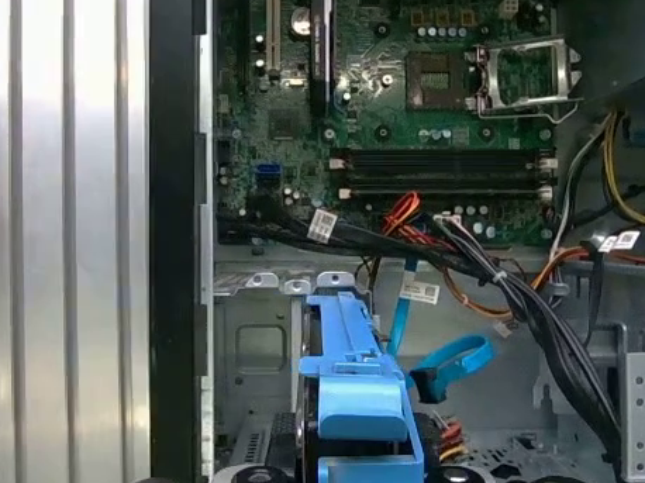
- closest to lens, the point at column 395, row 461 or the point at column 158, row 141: the point at column 395, row 461
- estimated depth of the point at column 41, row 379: 0.413 meters
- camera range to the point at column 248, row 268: 0.408 meters
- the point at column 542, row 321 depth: 0.328 meters
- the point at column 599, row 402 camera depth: 0.302 meters
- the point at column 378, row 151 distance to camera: 0.395 meters
